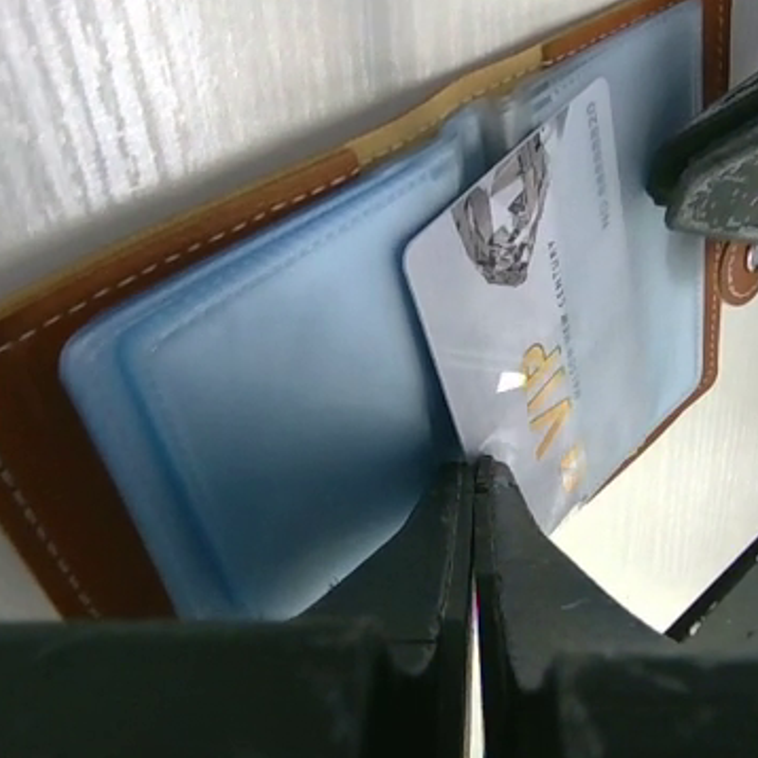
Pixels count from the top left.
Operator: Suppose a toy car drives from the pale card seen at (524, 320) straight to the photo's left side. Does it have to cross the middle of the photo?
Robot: Yes.
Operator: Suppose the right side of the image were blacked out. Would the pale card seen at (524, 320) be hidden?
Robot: Yes.
